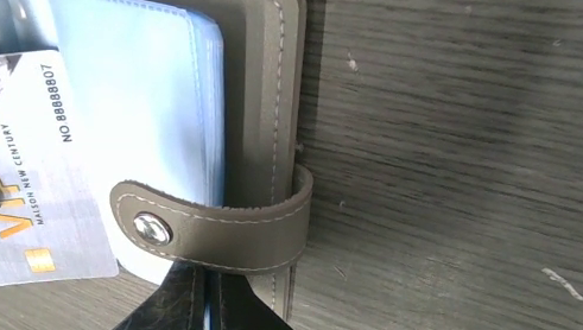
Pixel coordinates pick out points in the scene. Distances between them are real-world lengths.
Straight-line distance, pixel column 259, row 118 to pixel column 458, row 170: 42 millimeters.
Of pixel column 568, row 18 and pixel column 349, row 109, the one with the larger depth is pixel column 349, row 109.
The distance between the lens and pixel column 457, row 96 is 100 millimeters.
